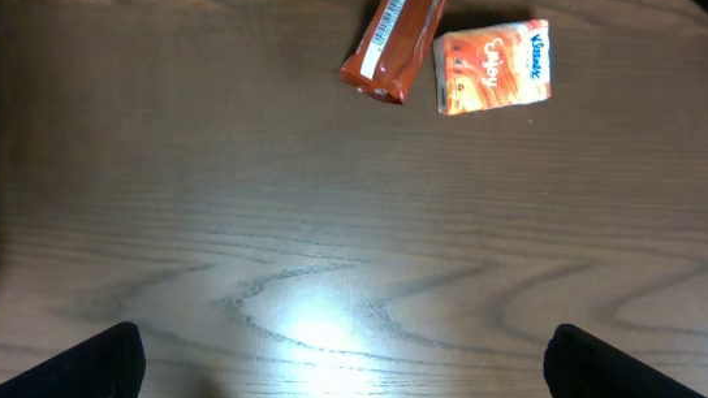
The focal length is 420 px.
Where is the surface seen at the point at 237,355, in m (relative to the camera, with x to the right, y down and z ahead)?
(-0.092, 0.123, 0.329)

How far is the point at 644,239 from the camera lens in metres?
0.345

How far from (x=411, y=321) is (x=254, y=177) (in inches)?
6.58

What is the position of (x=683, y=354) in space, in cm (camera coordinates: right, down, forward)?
(28.3, 13.4, 36.6)

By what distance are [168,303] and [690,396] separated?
32.2 centimetres

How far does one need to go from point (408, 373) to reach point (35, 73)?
0.355m

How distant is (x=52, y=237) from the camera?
0.302m

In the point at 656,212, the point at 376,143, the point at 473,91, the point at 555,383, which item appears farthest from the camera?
the point at 656,212

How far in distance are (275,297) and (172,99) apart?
164 mm

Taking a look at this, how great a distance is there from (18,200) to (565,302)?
0.425 meters

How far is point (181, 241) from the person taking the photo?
31.1cm

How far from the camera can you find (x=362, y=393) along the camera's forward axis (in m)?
0.344

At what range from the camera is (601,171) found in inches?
13.09

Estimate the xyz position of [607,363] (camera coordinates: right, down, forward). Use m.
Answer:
(0.044, 0.029, 0.074)

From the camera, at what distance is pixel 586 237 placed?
34.0 centimetres

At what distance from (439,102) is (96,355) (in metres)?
0.269

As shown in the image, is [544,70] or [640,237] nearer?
[544,70]

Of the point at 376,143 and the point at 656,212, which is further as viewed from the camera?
the point at 656,212

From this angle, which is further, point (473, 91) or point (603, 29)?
point (603, 29)

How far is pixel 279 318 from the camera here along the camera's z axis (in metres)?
0.327

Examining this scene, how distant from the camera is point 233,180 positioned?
307mm

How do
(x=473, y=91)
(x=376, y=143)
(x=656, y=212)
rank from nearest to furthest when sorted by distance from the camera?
(x=473, y=91)
(x=376, y=143)
(x=656, y=212)

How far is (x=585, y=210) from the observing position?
33.6cm
